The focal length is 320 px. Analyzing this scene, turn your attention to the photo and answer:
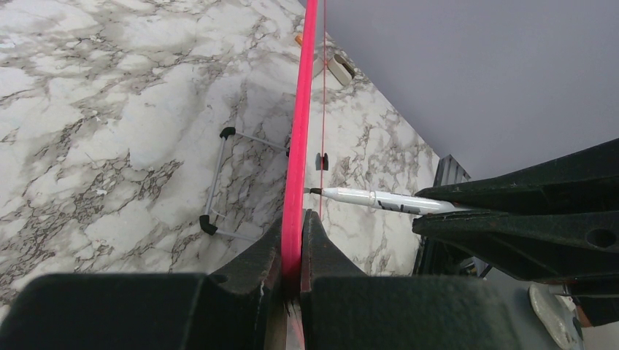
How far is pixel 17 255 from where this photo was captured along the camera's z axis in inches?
9.74

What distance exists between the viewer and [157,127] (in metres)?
0.373

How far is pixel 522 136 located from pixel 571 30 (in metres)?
0.236

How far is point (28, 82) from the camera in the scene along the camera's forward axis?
311 mm

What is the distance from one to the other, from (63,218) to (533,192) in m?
0.355

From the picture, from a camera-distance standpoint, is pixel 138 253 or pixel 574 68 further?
pixel 574 68

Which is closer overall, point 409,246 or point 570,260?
point 570,260

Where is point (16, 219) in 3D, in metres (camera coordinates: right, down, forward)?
(-0.245, 0.034, 0.257)

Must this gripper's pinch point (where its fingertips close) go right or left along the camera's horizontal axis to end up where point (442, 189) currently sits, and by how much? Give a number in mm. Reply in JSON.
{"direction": "right", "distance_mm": 82}

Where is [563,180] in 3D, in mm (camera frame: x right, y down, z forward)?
(123, 1, 152)

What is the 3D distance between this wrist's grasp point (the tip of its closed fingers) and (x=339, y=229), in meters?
0.342

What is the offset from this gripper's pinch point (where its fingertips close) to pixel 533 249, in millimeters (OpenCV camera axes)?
(127, 20, 19)

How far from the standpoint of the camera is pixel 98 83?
1.161 feet

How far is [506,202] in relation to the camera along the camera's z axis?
169 millimetres

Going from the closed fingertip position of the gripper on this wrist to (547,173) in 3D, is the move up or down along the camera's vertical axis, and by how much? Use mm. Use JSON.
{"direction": "up", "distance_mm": 21}

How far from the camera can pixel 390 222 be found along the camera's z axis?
1.874 feet

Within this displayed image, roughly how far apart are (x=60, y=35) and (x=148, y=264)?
0.281 m

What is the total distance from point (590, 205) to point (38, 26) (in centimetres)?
51.3

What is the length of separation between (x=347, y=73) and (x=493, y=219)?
584 mm

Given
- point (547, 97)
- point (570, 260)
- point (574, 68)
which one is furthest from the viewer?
point (547, 97)

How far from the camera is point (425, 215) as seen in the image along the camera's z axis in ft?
0.591

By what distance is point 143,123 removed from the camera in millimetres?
365

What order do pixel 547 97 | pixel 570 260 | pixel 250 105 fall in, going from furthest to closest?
pixel 547 97 > pixel 250 105 > pixel 570 260

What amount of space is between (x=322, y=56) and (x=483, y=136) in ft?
1.479

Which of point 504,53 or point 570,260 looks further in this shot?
point 504,53

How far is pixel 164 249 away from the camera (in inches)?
12.42

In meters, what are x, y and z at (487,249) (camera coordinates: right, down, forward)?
(0.103, 0.042, 0.184)
